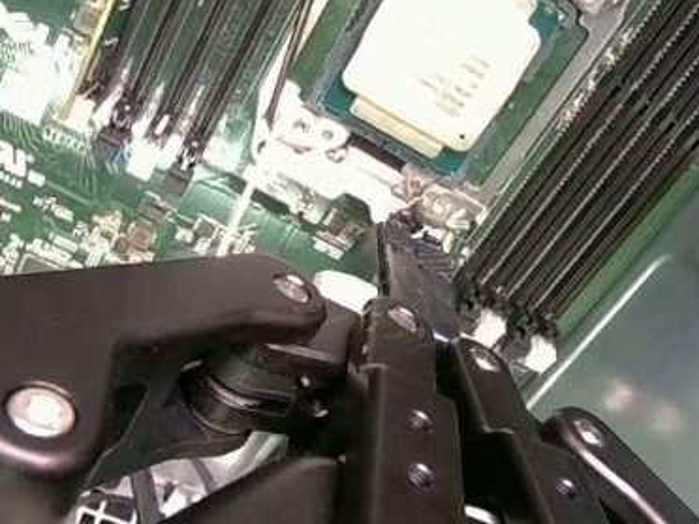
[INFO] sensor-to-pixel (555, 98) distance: 21.4 centimetres
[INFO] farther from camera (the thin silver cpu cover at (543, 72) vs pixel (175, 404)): the thin silver cpu cover at (543, 72)
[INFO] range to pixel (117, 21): 19.8 centimetres
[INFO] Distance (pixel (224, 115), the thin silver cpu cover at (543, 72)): 9.0 centimetres
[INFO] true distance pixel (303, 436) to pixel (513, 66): 12.9 centimetres
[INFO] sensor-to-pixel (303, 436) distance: 11.6 centimetres
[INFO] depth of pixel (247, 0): 19.9 centimetres
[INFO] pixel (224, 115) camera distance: 21.4 centimetres
